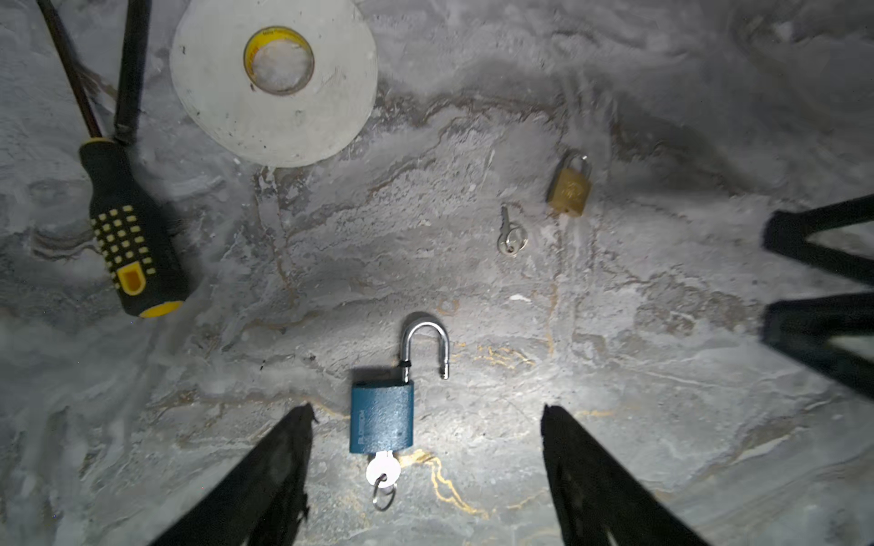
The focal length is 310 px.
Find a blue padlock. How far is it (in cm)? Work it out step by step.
Pixel: (380, 427)
Edges: (352, 389), (413, 416)
Span in pixels = √((413 − 352)² + (416 − 389)²) = 67 px
Real span ≈ 3.9 cm
Distance from the camera = focal length × real span ÷ span in pixels = 310 × 3.9 ÷ 67 = 18.0 cm
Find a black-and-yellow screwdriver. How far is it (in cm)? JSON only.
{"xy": [129, 224], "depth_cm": 15.4}
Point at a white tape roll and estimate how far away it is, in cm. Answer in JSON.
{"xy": [289, 129], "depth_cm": 18.5}
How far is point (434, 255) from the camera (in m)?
0.203
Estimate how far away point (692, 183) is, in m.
0.240
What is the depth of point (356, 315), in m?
0.193
